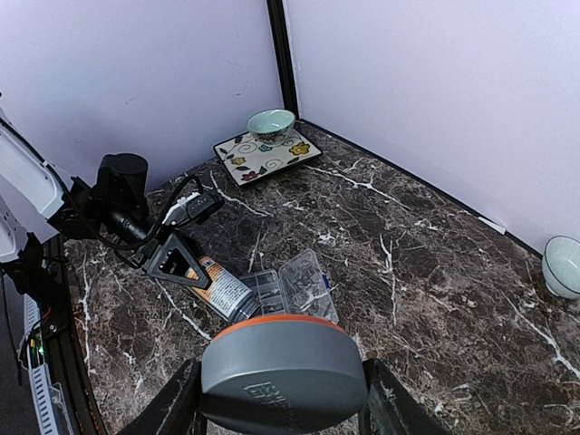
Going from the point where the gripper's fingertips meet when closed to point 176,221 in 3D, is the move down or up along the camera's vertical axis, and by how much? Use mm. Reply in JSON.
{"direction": "up", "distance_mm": 47}

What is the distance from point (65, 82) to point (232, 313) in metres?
0.588

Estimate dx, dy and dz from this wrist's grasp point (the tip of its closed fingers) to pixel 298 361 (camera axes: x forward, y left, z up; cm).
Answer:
(-2.2, -0.4, 1.7)

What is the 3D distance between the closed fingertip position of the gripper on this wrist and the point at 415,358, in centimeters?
33.8

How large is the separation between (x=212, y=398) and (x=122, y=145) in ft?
2.396

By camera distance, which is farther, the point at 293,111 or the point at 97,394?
the point at 293,111

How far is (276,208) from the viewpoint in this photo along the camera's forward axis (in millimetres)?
598

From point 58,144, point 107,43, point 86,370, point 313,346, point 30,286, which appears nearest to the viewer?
point 313,346

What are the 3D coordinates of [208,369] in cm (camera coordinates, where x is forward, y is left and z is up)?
(7.7, 2.0, -4.1)

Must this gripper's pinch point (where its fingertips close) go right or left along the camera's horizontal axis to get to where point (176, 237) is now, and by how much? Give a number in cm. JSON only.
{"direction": "left", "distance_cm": 13.5}

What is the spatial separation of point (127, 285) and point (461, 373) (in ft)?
1.807

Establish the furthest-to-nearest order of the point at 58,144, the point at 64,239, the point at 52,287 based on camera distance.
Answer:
1. the point at 64,239
2. the point at 58,144
3. the point at 52,287

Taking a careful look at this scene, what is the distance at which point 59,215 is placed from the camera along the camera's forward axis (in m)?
0.363

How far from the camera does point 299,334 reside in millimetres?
78

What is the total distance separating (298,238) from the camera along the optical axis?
21.03 inches

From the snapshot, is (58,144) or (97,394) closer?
(97,394)

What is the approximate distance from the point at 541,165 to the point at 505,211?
0.123m

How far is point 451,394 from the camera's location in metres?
0.306

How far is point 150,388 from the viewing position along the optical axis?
366mm

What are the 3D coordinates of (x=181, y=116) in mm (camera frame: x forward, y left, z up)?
(724, 250, 255)

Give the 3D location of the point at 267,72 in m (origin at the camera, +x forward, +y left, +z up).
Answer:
(0.805, 0.038, 0.406)

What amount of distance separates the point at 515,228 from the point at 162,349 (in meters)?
0.634

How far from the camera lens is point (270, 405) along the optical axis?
3.02 inches

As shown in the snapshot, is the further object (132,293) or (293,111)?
(293,111)

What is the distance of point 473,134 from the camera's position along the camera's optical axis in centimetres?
46.2

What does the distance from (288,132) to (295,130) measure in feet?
0.211

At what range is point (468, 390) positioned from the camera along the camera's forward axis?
30.3 centimetres
